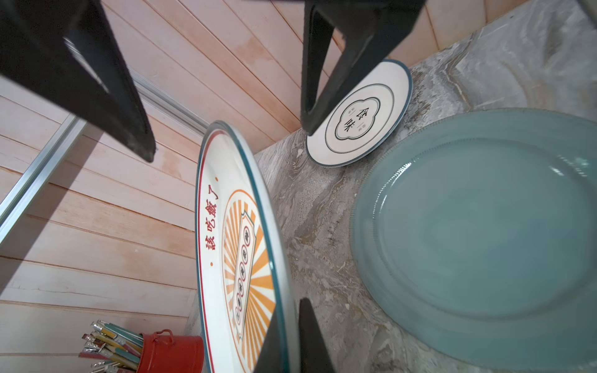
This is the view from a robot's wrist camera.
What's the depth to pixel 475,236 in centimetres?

about 19.3 centimeters

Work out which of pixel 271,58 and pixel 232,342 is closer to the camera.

pixel 232,342

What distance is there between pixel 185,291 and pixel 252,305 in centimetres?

about 53.4 centimeters

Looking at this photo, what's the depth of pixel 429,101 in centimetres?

about 29.1 centimeters

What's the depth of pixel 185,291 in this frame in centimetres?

about 56.4 centimeters

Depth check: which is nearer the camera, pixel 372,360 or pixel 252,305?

pixel 252,305

